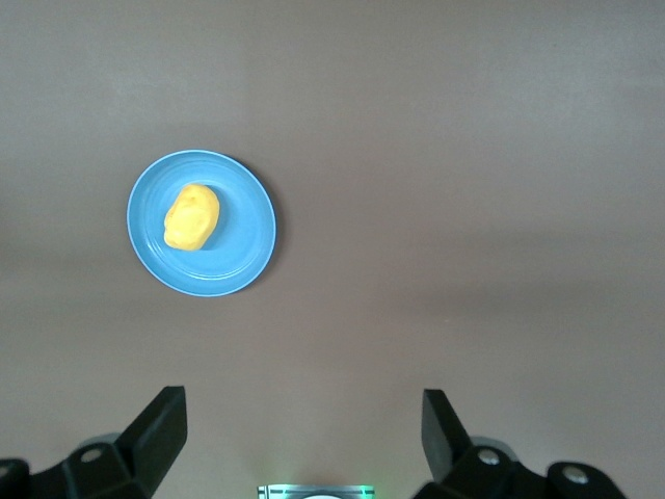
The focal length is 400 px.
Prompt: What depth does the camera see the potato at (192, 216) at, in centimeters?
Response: Roughly 49.8 cm.

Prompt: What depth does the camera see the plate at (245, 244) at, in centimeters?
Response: Roughly 55.0 cm.

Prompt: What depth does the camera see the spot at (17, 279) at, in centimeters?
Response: Roughly 57.9 cm.

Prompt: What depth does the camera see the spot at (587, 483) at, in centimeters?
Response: Roughly 9.2 cm.

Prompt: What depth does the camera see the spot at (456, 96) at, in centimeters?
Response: Roughly 50.5 cm.

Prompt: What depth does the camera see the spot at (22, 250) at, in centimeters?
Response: Roughly 56.8 cm.

